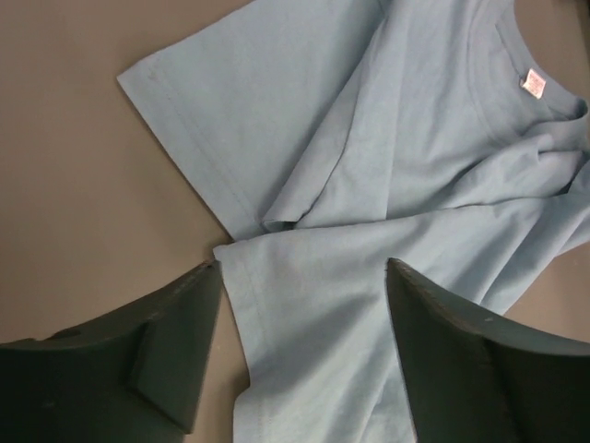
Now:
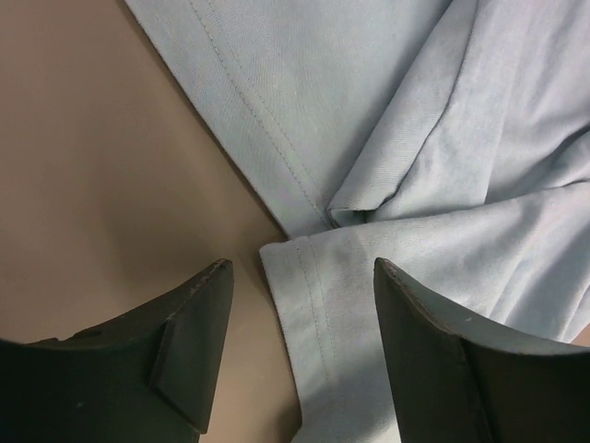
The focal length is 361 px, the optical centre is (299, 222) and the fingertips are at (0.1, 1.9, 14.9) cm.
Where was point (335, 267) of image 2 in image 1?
[267, 261]
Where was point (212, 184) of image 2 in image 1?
[180, 205]
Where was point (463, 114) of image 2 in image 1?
[357, 156]
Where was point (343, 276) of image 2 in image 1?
[273, 268]
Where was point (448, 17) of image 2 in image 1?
[344, 91]
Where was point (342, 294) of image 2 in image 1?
[274, 283]
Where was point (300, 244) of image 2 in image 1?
[242, 245]
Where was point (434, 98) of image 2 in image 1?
[334, 145]
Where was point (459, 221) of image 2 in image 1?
[361, 230]
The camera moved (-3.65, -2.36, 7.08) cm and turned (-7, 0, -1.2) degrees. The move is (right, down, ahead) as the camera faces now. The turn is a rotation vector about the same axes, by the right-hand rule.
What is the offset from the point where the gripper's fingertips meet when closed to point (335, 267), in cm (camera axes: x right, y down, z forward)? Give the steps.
Match in image 1: (267, 261)
Lens distortion: small
Corrected for the turn = (267, 261) rotated by (7, 0, 1.2) degrees = (267, 216)
Disparity in x = 267 - 335 = -68 px
Pixels from centre = 267 - 299 = -32 px
Depth = (focal length * move right - pixels from centre * move ahead) / disparity = (361 * (-3.65) - (-32) * 7.08) / (-68) = (-1317.65 - (-226.56)) / (-68) = -1091.09 / (-68) = 16.0 cm
Right of the camera = (x - centre x) * depth / focal length = (335 - 299) * 16.0 / 361 = 1.6 cm
Down from the camera = (y - centre y) * depth / focal length = (267 - 222) * 16.0 / 361 = 2.0 cm
From the fingertips = (right, down, depth) - fingertips = (1.6, 2.0, 16.0) - (0.1, 1.9, 14.9) = (1.5, 0.1, 1.1) cm
Is that point where the fingertips would close? maybe
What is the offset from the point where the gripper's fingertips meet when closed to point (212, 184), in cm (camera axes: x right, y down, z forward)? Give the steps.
Match in image 1: (180, 205)
Lens distortion: small
Corrected for the turn = (180, 205) rotated by (7, 0, 1.2) degrees = (179, 158)
Disparity in x = 179 - 212 = -33 px
Pixels from centre = 179 - 299 = -120 px
Depth = (focal length * move right - pixels from centre * move ahead) / disparity = (361 * (-3.65) - (-120) * 7.08) / (-33) = (-1317.65 - (-849.6)) / (-33) = -468.05 / (-33) = 14.2 cm
Right of the camera = (x - centre x) * depth / focal length = (212 - 299) * 14.2 / 361 = -3.4 cm
Down from the camera = (y - centre y) * depth / focal length = (184 - 222) * 14.2 / 361 = -1.5 cm
From the fingertips = (right, down, depth) - fingertips = (-3.4, -1.5, 14.2) - (0.1, 1.9, 14.9) = (-3.5, -3.4, -0.7) cm
Is that point where the fingertips would close? no
